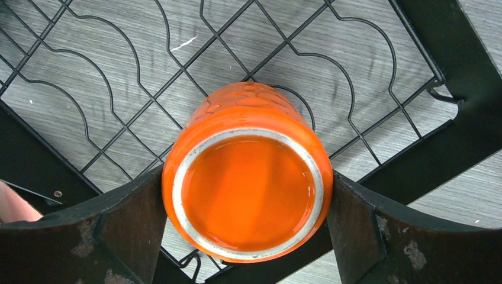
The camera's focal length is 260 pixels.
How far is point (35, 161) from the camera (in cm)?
19.9
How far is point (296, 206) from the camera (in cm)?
11.7
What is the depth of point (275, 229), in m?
0.12
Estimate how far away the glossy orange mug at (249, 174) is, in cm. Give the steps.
Actual span ≈ 7.5 cm
Edge pixels: (177, 230), (310, 128)
Span in pixels = √((310 - 177)² + (230 - 128)²) = 168 px
Depth = focal length · actual span / span in pixels = 260 · 7.5 / 168 = 11.6 cm
